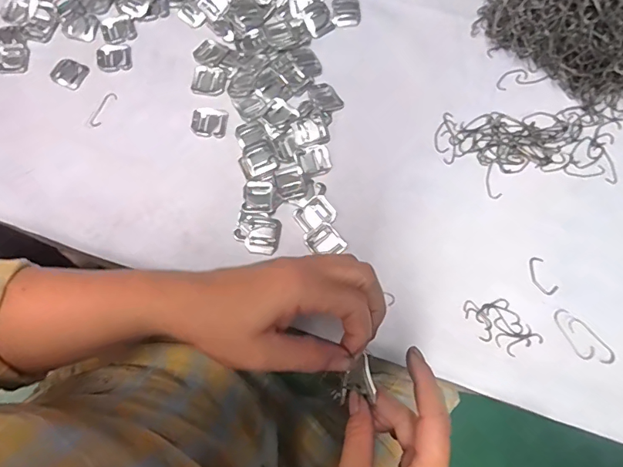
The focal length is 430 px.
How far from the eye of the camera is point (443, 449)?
235mm

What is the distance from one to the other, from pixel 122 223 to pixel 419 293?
291 mm

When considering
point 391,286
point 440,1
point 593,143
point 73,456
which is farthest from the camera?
point 440,1

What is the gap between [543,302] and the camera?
0.39 metres

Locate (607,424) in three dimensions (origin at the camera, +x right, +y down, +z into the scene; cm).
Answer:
(24.7, 15.9, 35.8)

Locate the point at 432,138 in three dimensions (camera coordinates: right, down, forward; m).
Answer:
(0.125, -0.098, 0.441)

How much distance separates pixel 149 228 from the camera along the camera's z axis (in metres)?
0.41

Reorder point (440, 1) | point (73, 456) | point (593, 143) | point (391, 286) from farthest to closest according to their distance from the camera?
point (440, 1)
point (593, 143)
point (391, 286)
point (73, 456)

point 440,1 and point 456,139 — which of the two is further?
point 440,1

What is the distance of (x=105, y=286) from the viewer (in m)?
0.26

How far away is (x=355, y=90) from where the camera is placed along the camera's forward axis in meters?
0.46

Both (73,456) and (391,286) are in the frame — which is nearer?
(73,456)

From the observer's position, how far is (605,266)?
39.7 cm

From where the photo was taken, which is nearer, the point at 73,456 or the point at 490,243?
the point at 73,456

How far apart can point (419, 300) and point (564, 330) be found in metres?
0.13

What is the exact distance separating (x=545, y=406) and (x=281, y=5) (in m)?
0.48

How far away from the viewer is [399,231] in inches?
16.17

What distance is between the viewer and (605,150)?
435 mm

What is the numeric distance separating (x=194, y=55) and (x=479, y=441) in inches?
40.93

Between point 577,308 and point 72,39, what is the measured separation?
590 mm

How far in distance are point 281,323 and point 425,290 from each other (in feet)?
0.63

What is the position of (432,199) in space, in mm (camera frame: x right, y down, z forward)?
(119, -33, 421)

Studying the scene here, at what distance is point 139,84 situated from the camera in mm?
465
